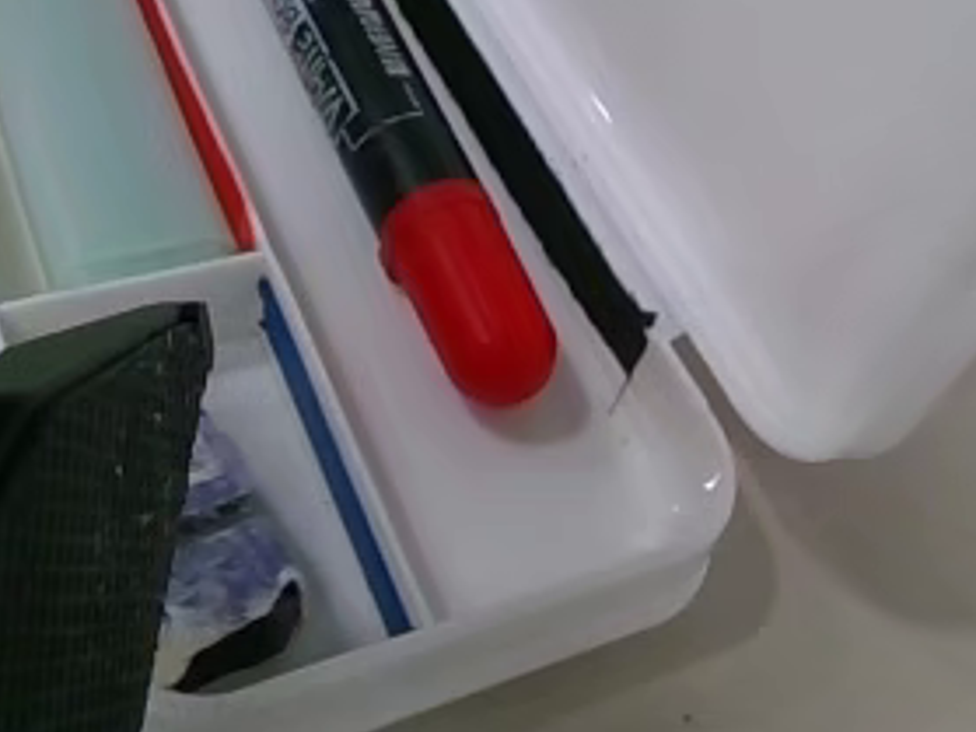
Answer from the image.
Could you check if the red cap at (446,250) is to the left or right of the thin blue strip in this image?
right
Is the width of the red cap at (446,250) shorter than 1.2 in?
Yes.
